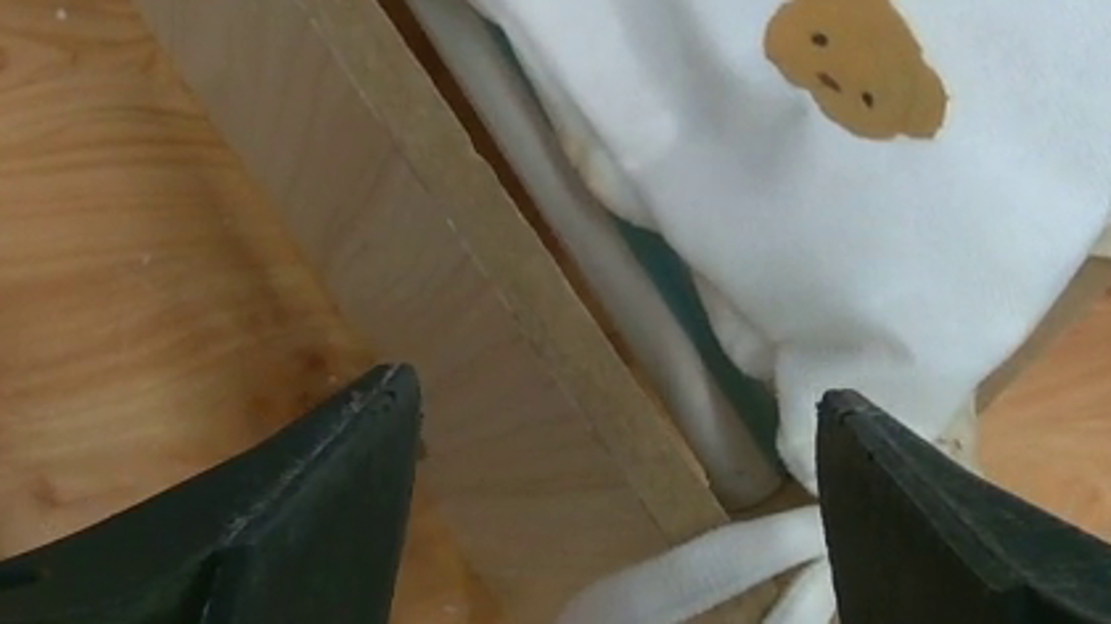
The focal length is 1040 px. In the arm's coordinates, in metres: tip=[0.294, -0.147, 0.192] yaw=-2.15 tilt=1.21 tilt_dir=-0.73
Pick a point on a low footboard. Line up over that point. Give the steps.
Low footboard: at (287, 101)
Where the gripper would land: (396, 495)
Gap right in the image ≈ -0.048 m
Gap up in the image ≈ 0.066 m
Image right, in the arm's axes = (cos(yaw), sin(yaw)) = (cos(-2.15), sin(-2.15)) = (-0.547, -0.837)
Image up, in the arm's axes = (-sin(yaw), cos(yaw)) = (0.837, -0.547)
Move = gap right · image right + gap up · image up = -0.048 · (-0.547, -0.837) + 0.066 · (0.837, -0.547) = (0.081, 0.004) m
New position = tip + move = (0.294, -0.147) + (0.081, 0.004) = (0.375, -0.143) m
Distance to move = √(0.081² + 0.004²) = 0.081 m
Lined up to begin with (within 0.02 m)? 0.081 ≥ 0.02, so no
